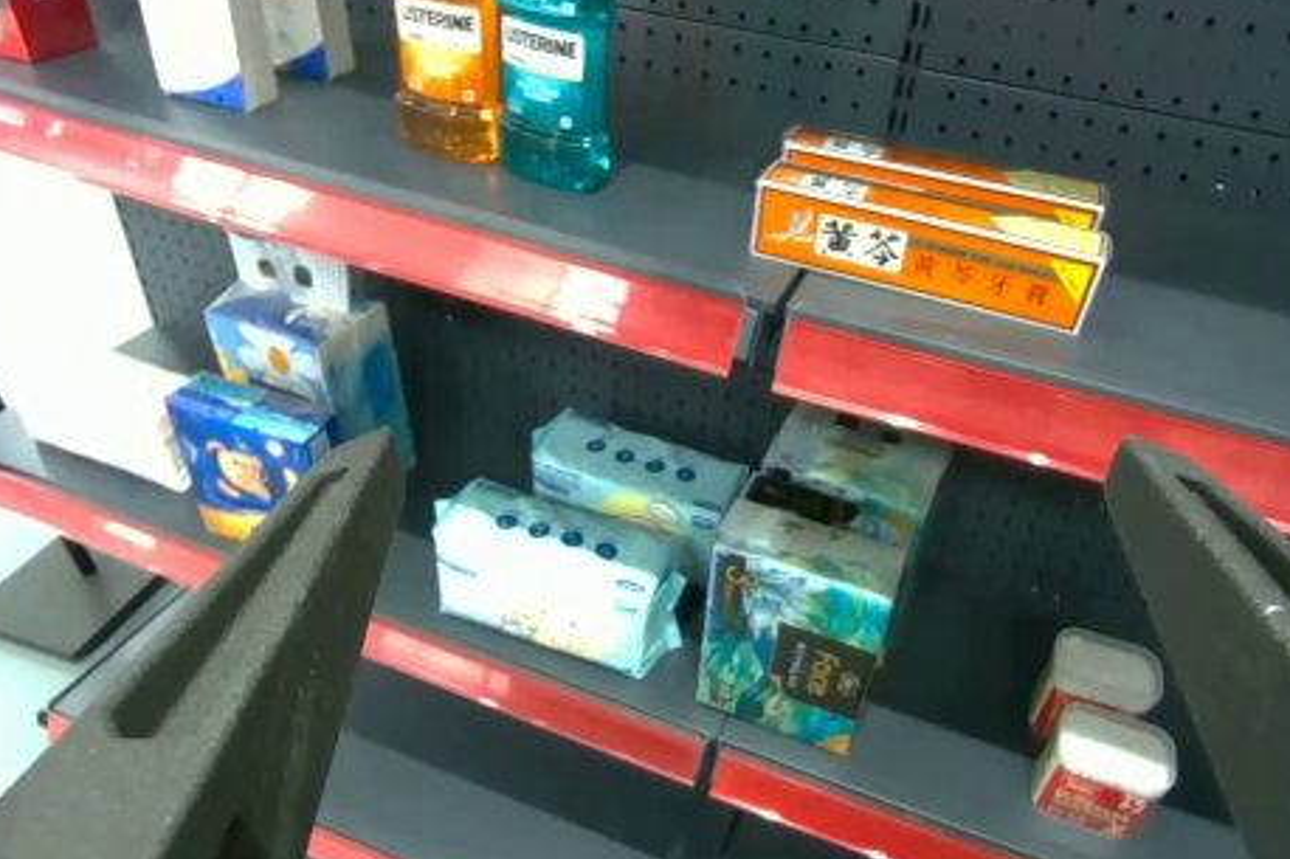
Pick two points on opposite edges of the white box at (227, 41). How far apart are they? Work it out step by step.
Real span ≈ 7.7 cm
Edges: (153, 55), (267, 34)
Apparent span = √((267 − 153)² + (55 − 34)²) = 116 px
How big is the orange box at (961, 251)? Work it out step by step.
Real span ≈ 18.2 cm
Edges: (759, 202), (1096, 284)
Apparent span = √((1096 − 759)² + (284 − 202)²) = 347 px
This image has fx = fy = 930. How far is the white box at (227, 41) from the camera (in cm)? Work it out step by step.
Distance = focal length × real span ÷ apparent span = 930 × 7.7 ÷ 116 = 61.7 cm
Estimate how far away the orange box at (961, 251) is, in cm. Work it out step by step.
Distance = focal length × real span ÷ apparent span = 930 × 18.2 ÷ 347 = 48.8 cm
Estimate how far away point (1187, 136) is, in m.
0.620
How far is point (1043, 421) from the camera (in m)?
0.458
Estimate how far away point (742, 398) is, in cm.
86.2
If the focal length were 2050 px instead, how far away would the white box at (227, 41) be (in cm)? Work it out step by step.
Distance = focal length × real span ÷ apparent span = 2050 × 7.7 ÷ 116 = 136.1 cm
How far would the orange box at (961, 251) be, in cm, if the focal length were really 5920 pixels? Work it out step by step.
Distance = focal length × real span ÷ apparent span = 5920 × 18.2 ÷ 347 = 310.5 cm
